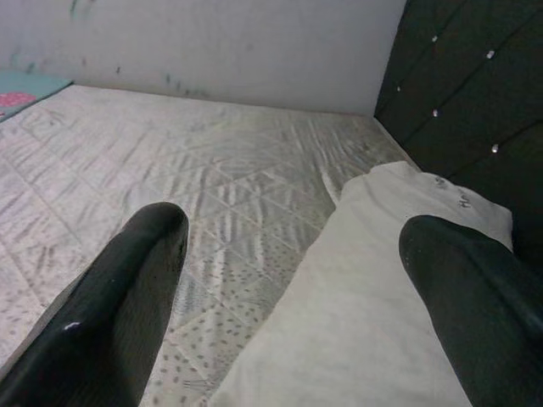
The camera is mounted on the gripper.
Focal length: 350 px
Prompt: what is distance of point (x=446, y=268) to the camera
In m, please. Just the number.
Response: 0.081

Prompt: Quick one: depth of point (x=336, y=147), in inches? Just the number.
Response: 43.2

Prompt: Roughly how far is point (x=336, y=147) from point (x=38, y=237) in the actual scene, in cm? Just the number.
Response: 82.3

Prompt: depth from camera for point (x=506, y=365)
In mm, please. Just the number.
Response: 62

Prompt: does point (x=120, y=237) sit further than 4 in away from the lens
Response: No

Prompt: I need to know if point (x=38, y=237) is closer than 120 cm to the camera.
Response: Yes

